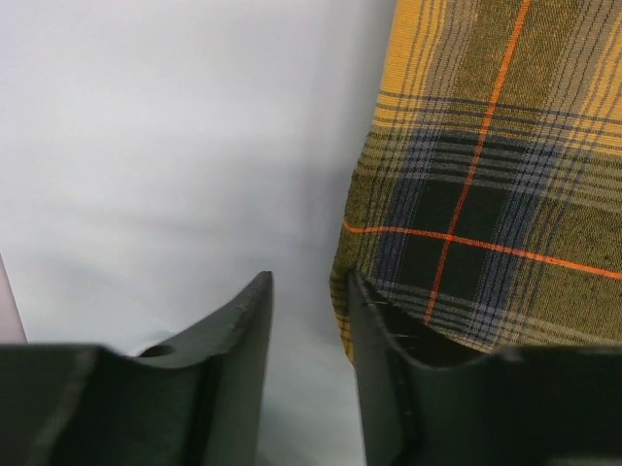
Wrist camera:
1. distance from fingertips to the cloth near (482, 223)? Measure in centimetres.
Looks like 6.9 cm.
